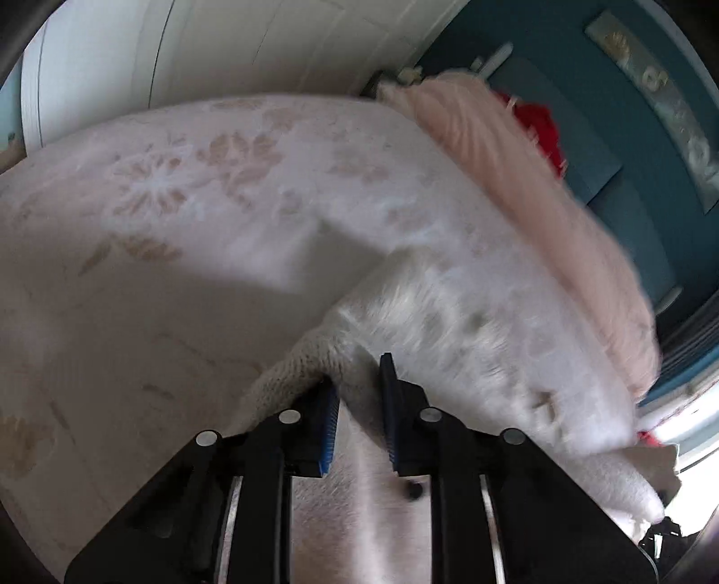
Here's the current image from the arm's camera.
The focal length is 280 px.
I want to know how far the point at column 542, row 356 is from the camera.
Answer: 14 in
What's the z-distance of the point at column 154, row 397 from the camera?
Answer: 4 in
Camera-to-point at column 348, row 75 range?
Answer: 45 in
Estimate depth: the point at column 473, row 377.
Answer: 10 in
